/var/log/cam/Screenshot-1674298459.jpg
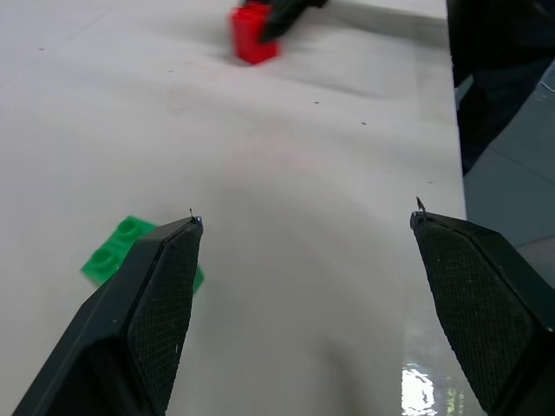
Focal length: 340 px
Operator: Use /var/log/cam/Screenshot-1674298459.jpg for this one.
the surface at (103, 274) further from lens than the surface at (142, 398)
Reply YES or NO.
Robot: YES.
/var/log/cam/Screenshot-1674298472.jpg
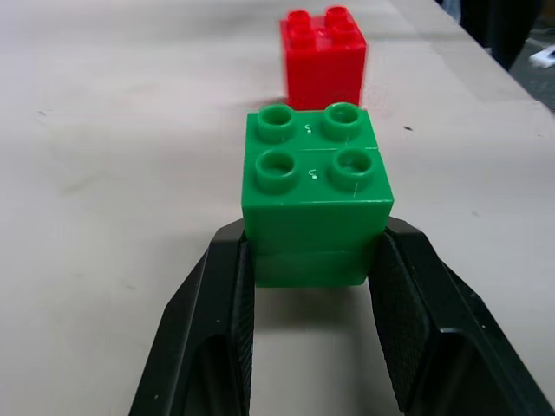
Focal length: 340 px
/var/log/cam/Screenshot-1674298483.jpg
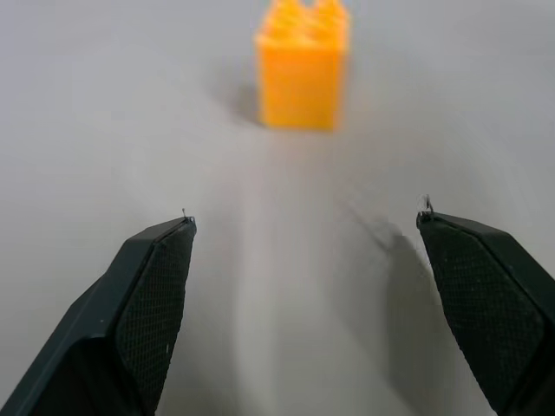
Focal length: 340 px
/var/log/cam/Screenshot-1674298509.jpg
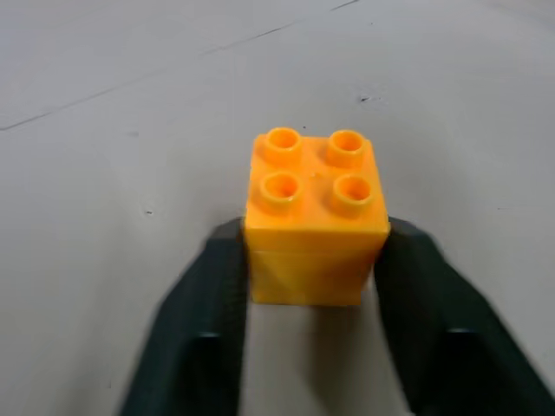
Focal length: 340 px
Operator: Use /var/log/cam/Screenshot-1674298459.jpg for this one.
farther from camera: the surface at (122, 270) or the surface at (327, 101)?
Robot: The surface at (327, 101).
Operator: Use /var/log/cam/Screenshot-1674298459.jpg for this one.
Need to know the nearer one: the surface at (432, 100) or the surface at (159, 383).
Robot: The surface at (159, 383).
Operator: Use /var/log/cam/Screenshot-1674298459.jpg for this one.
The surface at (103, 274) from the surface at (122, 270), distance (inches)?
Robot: About 3.4 in.
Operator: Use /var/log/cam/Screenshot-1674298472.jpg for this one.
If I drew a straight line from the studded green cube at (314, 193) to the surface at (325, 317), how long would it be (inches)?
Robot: About 1.5 in.
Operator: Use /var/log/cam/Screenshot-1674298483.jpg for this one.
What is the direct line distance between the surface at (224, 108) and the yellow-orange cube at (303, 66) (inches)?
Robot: About 1.8 in.
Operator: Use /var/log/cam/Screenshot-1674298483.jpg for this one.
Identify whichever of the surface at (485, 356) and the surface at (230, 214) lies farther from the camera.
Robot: The surface at (230, 214).
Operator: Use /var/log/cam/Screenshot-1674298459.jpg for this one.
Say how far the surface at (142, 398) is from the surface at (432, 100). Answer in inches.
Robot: About 11.5 in.
